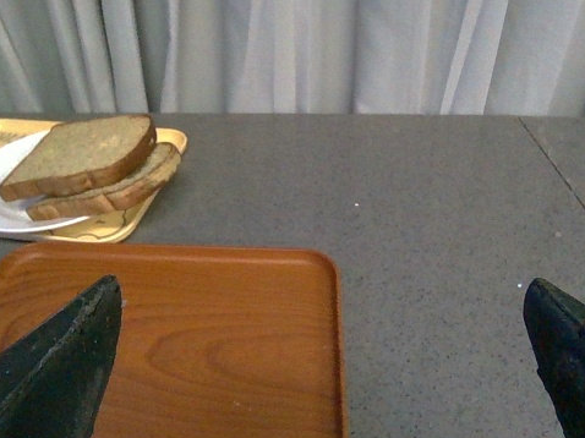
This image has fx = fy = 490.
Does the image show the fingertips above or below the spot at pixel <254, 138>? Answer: Below.
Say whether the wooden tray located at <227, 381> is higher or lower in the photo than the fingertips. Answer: Lower.
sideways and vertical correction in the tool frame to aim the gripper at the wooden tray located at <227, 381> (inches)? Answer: Left: 1.9 inches / down: 8.9 inches.
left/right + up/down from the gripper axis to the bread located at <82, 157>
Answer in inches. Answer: Left: 7.9 inches / down: 5.6 inches.
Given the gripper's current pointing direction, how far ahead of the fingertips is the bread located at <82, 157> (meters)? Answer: 0.340 meters.
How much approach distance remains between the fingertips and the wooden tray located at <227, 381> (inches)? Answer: 6.0 inches.
